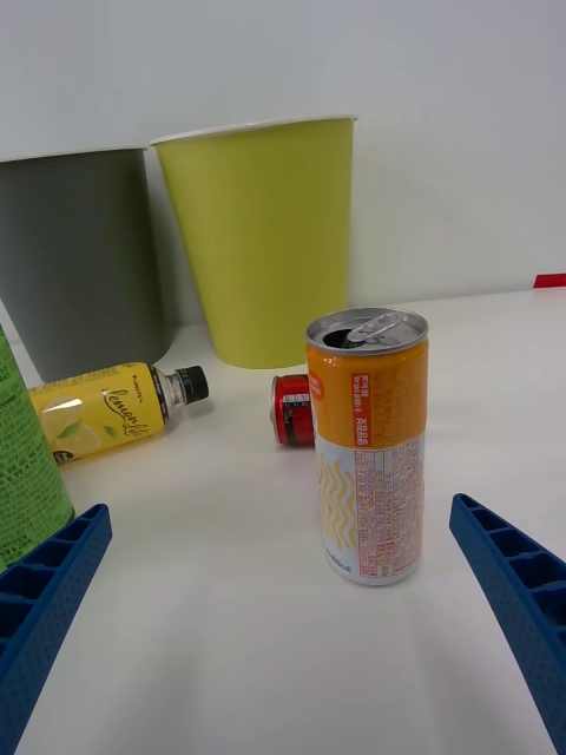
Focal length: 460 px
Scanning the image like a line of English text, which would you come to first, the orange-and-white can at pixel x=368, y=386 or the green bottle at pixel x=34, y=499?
the green bottle
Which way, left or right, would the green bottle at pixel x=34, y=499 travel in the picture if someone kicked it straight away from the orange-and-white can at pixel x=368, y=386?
left
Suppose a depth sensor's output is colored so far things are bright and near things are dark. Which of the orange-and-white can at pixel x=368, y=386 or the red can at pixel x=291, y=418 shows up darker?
the orange-and-white can
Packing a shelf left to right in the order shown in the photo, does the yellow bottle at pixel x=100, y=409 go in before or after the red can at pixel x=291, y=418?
before
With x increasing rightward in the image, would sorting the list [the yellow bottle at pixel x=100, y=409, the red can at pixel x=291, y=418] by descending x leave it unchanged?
no
